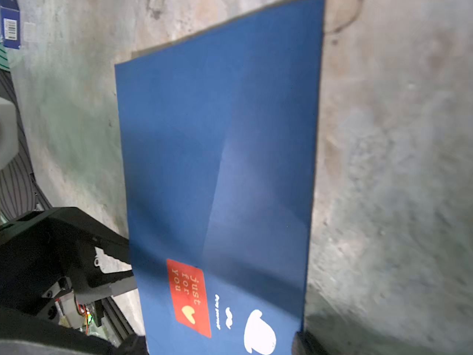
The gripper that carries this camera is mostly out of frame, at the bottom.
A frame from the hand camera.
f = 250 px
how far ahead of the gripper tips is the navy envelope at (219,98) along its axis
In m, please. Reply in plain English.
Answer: The gripper's remaining advance to be level with the navy envelope at (219,98) is 0.033 m.
